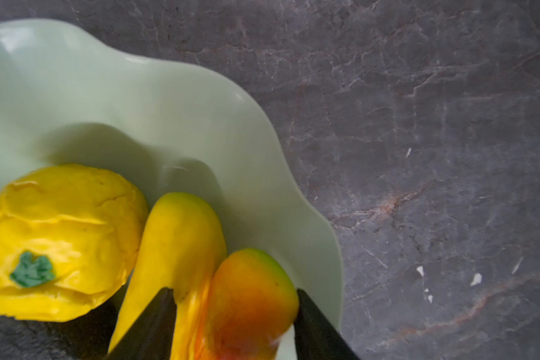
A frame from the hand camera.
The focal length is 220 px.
To reach the red-orange mango, the mint-green fruit bowl located at (136, 88) would have to move horizontally in the image, toward the right.
The horizontal direction the bumpy yellow fruit located at (57, 242) must move in the image to reach the red-orange mango is right.
As viewed by the camera, the gripper fingers sit, relative to the long yellow fruit located at (180, 242), on the right.
